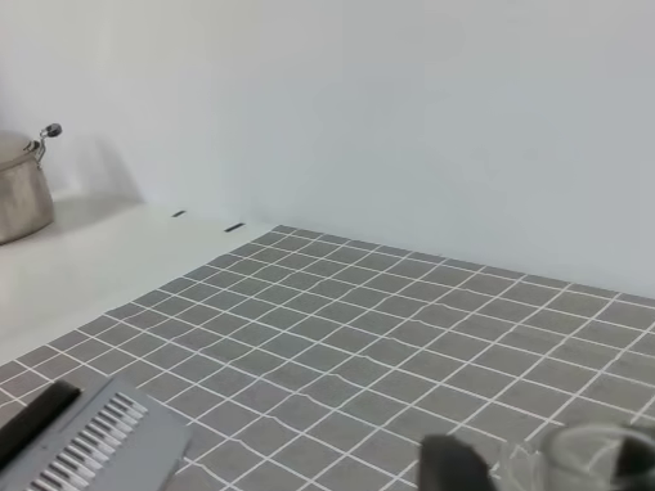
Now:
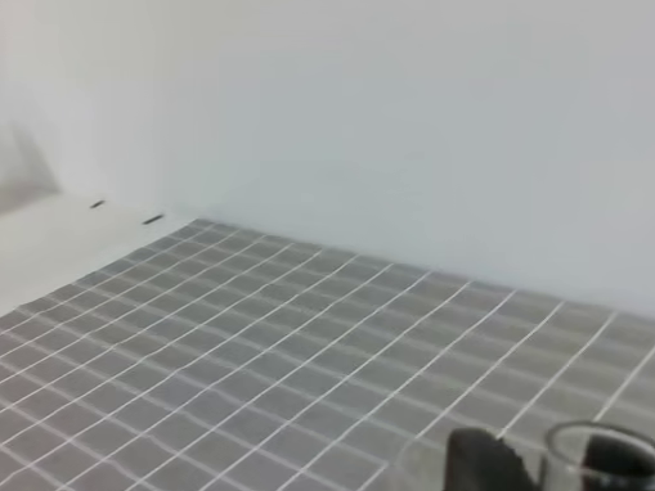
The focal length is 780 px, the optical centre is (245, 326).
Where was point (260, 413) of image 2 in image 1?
[350, 418]
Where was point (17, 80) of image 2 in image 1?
[102, 93]
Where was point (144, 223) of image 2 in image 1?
[226, 230]
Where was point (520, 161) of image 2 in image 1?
[625, 156]
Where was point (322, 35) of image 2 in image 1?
[411, 34]
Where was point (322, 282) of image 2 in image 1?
[410, 286]
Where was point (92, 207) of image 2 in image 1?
[173, 217]
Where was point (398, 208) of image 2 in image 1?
[491, 209]
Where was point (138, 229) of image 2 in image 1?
[220, 236]
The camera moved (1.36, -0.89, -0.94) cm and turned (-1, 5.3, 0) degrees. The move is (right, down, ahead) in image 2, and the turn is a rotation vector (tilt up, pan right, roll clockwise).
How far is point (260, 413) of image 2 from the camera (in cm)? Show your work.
In image 1: (350, 418)
Lens distortion: small
Without the rotation = (350, 418) rotated by (1, -5.3, 0) degrees = (277, 404)
Disparity in x = 277 - 260 = 17 px
Pixels from centre = 277 - 245 = 32 px
Depth = (focal length · move right - pixels from centre · move ahead) / disparity = (780 · 1.36 - 32 · (-0.94)) / 17 = (1060.8 - (-30.08)) / 17 = 1090.88 / 17 = 64.2 cm
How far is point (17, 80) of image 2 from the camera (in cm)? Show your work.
In image 1: (102, 93)
Lens distortion: small
Without the rotation = (102, 93) rotated by (1, -5.3, 0) degrees = (25, 73)
Disparity in x = 25 - 17 = 8 px, too small to triangulate
Depth ≈ 122.4 cm
